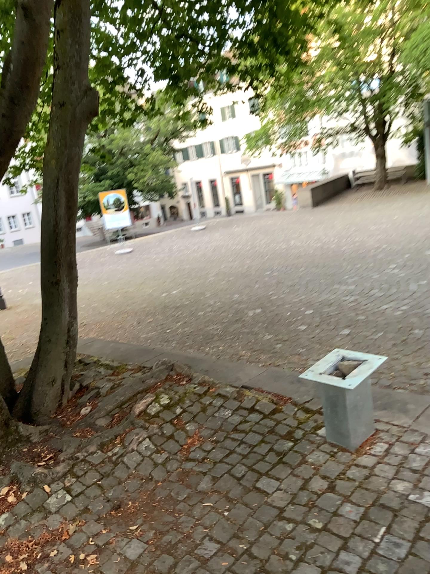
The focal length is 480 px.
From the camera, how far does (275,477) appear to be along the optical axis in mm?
2291

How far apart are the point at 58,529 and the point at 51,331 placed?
1.40m

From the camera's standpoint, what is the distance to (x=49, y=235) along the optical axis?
3217mm

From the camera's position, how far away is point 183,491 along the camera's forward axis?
7.67ft

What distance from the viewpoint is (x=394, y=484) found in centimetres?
213

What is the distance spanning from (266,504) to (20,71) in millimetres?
2143

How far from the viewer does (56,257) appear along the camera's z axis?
323 centimetres

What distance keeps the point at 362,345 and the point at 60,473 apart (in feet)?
9.14

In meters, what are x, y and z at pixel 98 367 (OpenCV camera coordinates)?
(-0.95, 0.66, 3.85)

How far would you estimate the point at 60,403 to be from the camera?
10.8 ft

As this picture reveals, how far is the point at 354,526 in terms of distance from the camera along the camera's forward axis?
1936 mm

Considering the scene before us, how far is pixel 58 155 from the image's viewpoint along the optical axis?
125 inches

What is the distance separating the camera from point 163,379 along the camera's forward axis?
3420 millimetres

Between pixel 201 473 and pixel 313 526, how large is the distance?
67 centimetres

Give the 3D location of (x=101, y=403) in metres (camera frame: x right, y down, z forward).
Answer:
(-0.78, 0.80, 3.21)

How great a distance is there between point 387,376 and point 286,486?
164cm

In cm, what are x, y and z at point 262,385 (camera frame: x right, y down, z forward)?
(32, 69, 330)

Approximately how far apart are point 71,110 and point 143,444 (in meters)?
2.13
